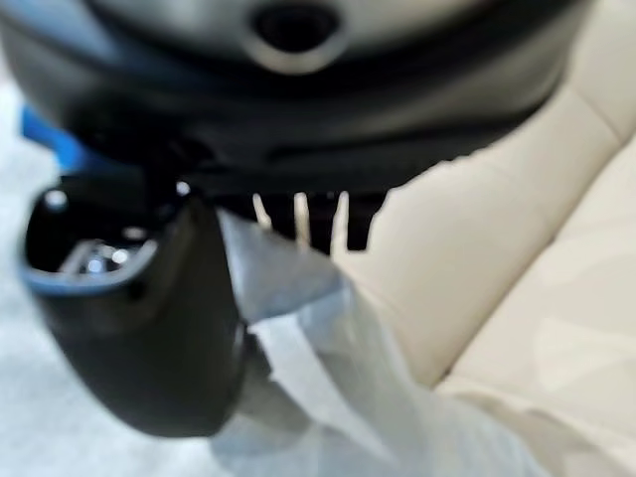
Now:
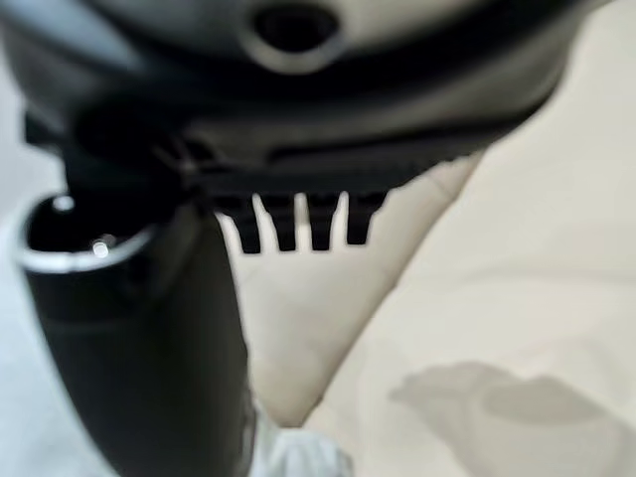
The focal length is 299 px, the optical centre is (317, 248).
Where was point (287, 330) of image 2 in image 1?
[403, 282]
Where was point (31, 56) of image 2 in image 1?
on the gripper
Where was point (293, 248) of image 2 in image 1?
moved
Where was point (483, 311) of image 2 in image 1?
out of view
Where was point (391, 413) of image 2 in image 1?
[605, 396]
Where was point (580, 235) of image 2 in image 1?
out of view
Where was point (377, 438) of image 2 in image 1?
[584, 430]
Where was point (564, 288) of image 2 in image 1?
out of view
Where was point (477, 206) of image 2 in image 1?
out of view
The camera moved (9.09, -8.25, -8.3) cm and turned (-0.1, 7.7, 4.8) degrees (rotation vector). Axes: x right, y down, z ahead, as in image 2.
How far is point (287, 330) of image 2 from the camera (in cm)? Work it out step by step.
In image 1: (403, 282)
Lens distortion: small
Corrected for the turn = (403, 282) rotated by (0.1, -7.7, -4.8) degrees = (363, 275)
Shift in x = 363 - 287 = 76 px
Pixels from centre = 363 - 317 = 46 px
Depth = (focal length * move right - pixels from centre * move ahead) / shift = (299 * 9.09 - 46 * (-8.3)) / 76 = (2717.91 - (-381.8)) / 76 = 3099.71 / 76 = 40.8 cm
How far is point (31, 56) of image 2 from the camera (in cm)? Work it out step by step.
In image 1: it moves with the camera, so can't triangulate
Estimated depth ≈ 4.5 cm
